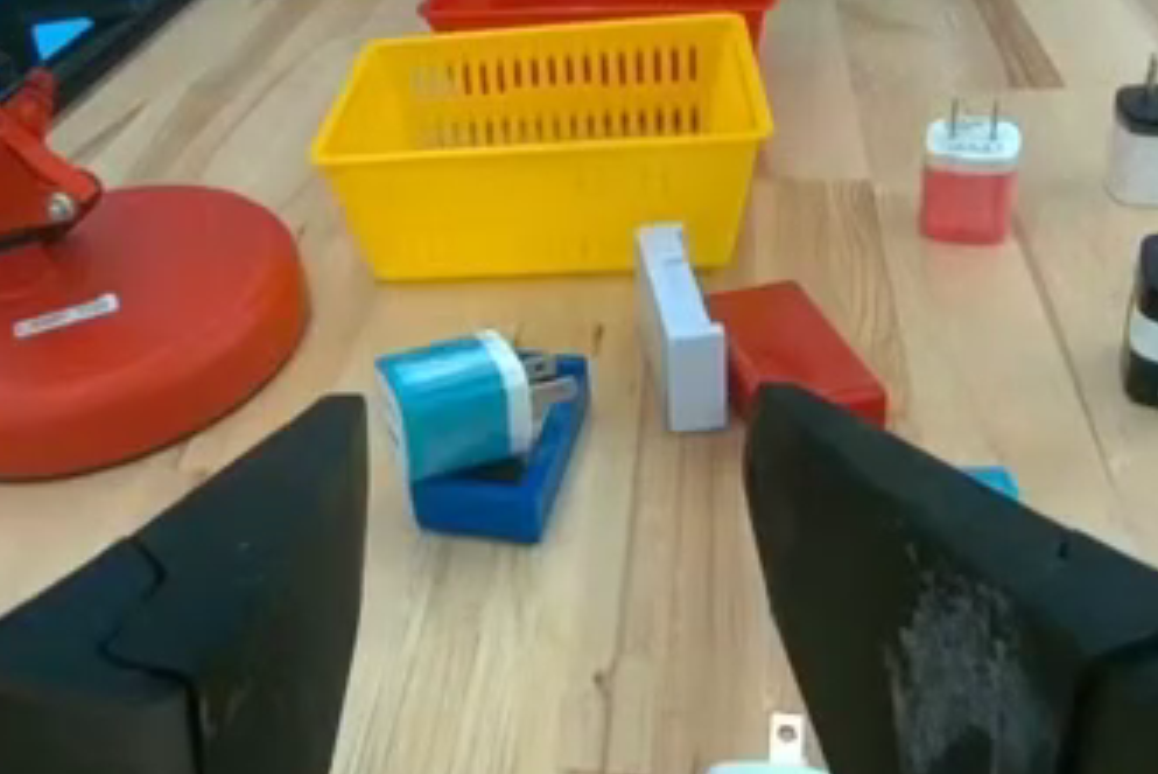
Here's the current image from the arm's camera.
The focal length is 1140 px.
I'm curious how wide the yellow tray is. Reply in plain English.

Approximately 14.9 cm.

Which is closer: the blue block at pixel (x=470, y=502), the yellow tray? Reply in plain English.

the blue block

